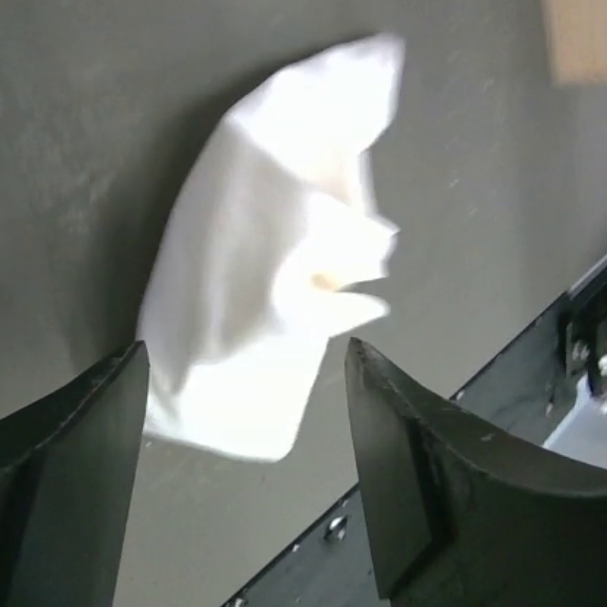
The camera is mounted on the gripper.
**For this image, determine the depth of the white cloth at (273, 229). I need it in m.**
0.166 m

